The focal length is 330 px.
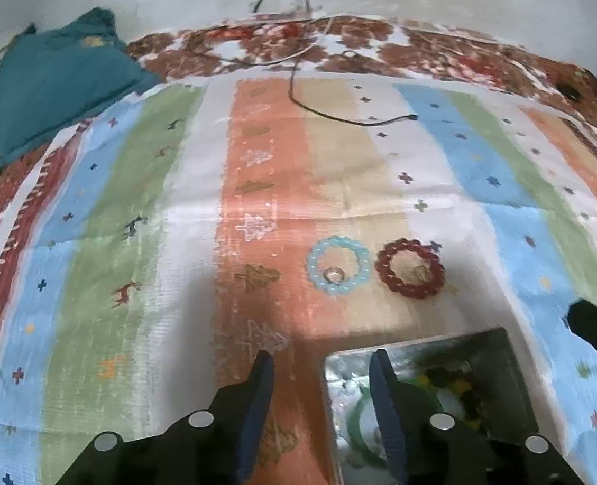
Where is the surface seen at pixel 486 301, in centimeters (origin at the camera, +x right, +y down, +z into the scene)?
(18.8, 5.5, 28.3)

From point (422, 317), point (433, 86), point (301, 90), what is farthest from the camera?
point (433, 86)

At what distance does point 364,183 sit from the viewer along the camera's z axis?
1.282ft

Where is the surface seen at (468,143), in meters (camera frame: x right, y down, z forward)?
(0.278, -0.173, 0.472)

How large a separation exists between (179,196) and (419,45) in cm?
77.4

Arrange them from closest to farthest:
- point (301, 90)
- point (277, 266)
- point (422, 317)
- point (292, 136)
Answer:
point (422, 317), point (277, 266), point (292, 136), point (301, 90)

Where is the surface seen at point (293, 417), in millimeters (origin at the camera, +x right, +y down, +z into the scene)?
(-5, 129, 215)

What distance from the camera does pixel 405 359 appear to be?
21.7 cm

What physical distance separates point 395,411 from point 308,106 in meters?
0.520

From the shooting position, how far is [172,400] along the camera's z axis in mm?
220

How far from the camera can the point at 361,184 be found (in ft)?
1.277

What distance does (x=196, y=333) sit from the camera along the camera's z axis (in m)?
0.260

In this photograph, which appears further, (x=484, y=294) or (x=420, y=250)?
(x=420, y=250)

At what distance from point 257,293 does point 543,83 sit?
105.6cm

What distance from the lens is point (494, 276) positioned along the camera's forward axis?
302mm

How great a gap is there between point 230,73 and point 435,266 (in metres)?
0.588

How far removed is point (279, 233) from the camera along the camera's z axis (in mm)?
338

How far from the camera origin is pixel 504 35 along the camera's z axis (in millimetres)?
775

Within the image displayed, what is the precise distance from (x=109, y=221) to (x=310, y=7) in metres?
0.832

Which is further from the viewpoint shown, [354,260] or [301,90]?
[301,90]

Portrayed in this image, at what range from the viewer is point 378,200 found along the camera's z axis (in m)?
0.370

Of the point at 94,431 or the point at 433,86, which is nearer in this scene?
the point at 94,431

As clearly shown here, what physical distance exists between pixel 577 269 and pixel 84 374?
1.887ft
